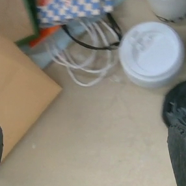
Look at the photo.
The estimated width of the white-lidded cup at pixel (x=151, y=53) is ninety-one millimetres.
